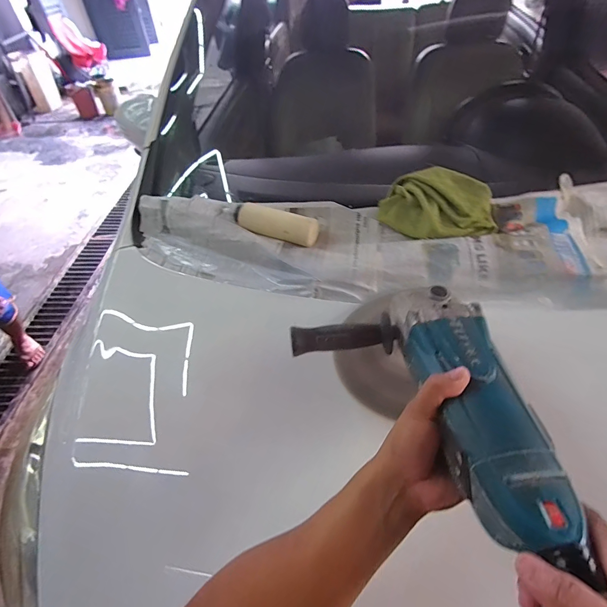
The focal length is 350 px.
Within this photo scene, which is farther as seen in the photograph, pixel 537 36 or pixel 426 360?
pixel 537 36

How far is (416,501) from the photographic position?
0.316 metres

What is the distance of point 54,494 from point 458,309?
2.177 feet

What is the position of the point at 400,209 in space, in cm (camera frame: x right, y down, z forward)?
(17.9, -17.3, 64.4)

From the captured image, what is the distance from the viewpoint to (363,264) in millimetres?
596

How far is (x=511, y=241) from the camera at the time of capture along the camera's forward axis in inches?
23.20

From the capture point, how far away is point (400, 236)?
0.661 m

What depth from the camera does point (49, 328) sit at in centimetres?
234.2

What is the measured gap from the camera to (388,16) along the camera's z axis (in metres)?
2.183

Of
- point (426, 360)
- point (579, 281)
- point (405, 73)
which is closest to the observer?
point (426, 360)

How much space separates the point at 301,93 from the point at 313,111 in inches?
3.88

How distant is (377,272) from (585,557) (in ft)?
1.400

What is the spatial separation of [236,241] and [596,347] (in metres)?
0.614

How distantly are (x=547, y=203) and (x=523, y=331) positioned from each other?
26.3cm

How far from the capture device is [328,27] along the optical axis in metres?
1.817

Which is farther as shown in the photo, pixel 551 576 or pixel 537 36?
pixel 537 36

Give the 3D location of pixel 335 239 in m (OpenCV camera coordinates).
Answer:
(0.063, -0.124, 0.682)

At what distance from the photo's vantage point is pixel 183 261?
71.0 cm

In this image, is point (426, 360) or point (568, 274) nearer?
point (426, 360)

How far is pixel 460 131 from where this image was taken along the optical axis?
106.9cm

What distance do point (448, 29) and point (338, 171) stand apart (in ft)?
3.685

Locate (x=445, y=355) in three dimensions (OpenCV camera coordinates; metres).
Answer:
(0.142, 0.052, 0.351)

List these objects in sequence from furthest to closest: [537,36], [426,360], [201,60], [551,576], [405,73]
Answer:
[405,73] > [537,36] > [201,60] > [426,360] > [551,576]
